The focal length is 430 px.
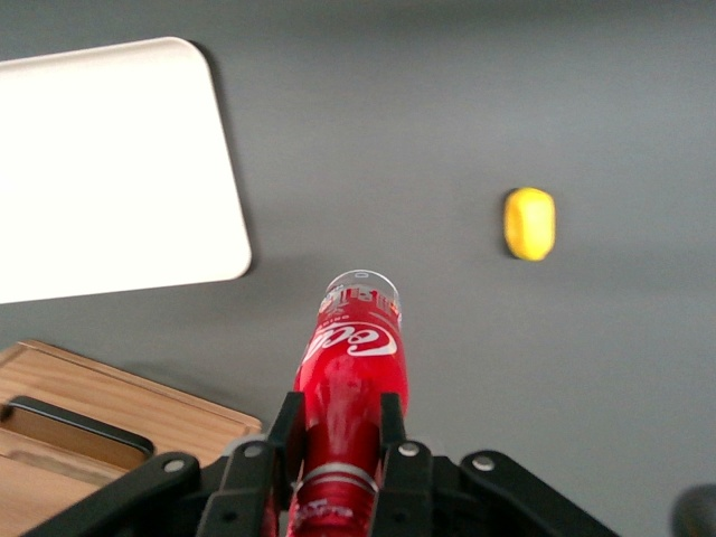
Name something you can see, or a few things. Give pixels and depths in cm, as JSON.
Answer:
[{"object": "tray", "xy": [113, 168], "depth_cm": 49.1}, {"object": "bottle", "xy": [349, 375], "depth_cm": 15.9}]

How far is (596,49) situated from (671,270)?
27.2cm

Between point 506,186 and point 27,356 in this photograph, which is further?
point 27,356

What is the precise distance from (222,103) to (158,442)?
39.9 centimetres

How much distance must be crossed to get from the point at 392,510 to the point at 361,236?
0.441m

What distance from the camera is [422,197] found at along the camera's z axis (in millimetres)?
492

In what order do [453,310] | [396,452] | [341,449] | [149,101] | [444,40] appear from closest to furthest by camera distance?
[396,452]
[341,449]
[444,40]
[149,101]
[453,310]

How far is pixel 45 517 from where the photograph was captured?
1.341 ft

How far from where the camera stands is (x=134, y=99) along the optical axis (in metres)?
0.464

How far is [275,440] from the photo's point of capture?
11.7 cm

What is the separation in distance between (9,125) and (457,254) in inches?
20.82

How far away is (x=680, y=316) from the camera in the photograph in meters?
0.533

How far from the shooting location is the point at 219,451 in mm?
534

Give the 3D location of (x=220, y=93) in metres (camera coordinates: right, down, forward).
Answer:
(-0.153, -0.188, 0.460)

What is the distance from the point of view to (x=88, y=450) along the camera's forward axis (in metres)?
0.467

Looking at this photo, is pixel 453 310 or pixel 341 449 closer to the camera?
pixel 341 449

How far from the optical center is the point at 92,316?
0.562 metres

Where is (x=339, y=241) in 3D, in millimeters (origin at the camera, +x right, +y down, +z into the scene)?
(-28, -33, 514)
